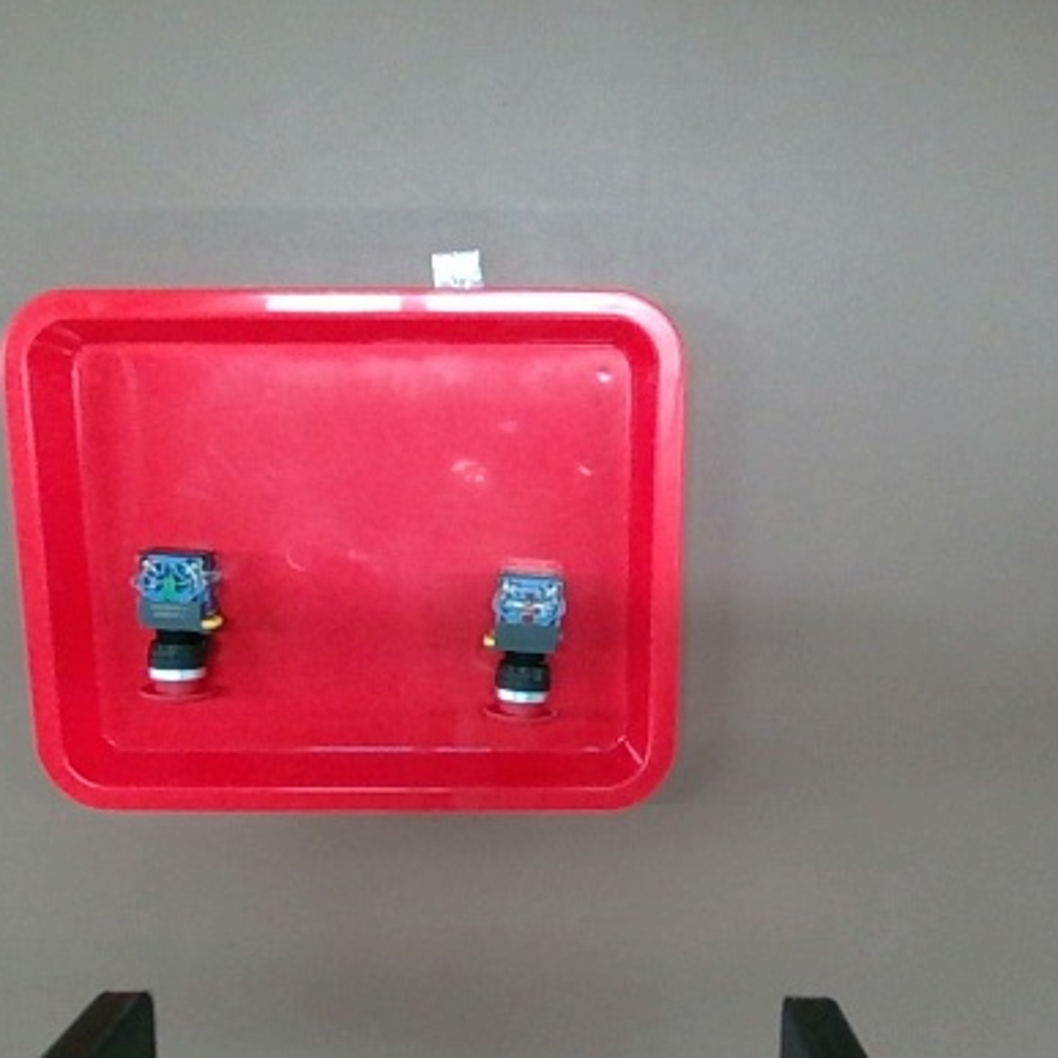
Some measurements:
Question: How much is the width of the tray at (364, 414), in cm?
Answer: 33.0 cm

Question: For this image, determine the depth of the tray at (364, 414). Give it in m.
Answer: 0.540 m

